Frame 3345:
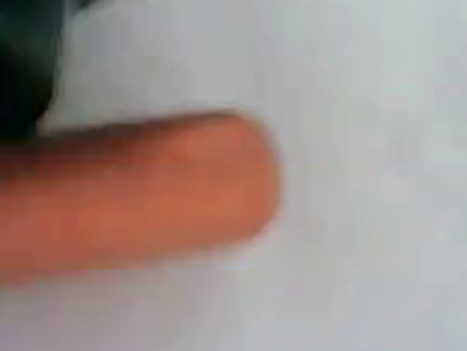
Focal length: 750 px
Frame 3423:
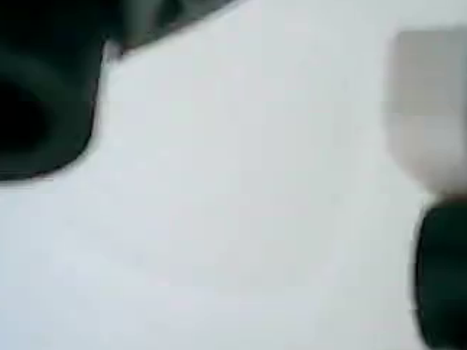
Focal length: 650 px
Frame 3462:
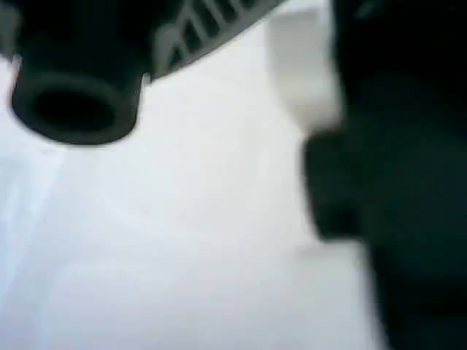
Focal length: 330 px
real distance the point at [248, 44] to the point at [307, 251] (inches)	6.6
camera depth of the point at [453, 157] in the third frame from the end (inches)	5.5
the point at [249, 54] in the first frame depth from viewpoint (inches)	5.5
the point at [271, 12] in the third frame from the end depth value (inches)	5.4
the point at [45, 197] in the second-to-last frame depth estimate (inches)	10.3
